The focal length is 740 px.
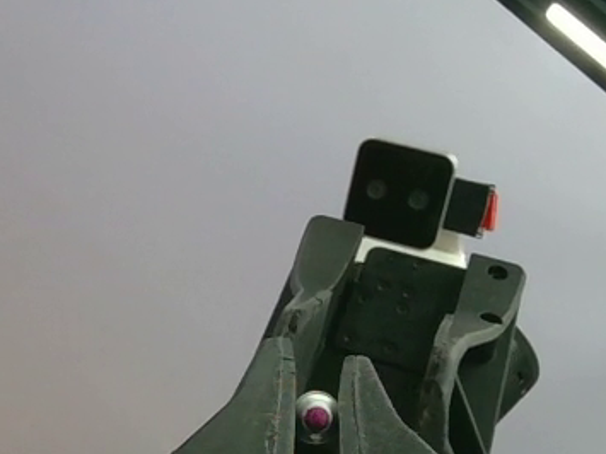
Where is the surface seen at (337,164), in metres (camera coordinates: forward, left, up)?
(0.833, -0.039, 0.069)

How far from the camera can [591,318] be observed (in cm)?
80.2

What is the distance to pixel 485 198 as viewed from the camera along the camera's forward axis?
0.325 meters

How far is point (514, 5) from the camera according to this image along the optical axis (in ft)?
8.846

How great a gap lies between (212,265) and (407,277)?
0.555 meters

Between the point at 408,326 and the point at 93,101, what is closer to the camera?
the point at 408,326

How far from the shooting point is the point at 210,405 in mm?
797

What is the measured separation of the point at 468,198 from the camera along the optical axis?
1.062 feet

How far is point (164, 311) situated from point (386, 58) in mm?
378

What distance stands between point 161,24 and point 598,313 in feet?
1.931

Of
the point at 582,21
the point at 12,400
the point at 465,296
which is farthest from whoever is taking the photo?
the point at 582,21

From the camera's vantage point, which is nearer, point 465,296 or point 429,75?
point 465,296

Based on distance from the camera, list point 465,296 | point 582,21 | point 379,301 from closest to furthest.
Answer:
point 465,296 → point 379,301 → point 582,21

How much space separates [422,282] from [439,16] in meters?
0.641

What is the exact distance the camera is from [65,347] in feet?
2.647

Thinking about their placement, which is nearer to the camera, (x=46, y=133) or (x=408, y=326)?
(x=408, y=326)

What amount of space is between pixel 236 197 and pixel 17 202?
0.243 meters

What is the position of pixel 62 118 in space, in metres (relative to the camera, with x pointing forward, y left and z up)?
(0.843, 0.270, 0.120)

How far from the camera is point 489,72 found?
0.846 meters

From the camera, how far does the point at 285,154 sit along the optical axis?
83.5 cm

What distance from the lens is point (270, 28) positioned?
0.856 m

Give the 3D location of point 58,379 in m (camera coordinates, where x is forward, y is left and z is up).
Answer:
(0.802, 0.267, -0.168)

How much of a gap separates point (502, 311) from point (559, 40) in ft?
8.792
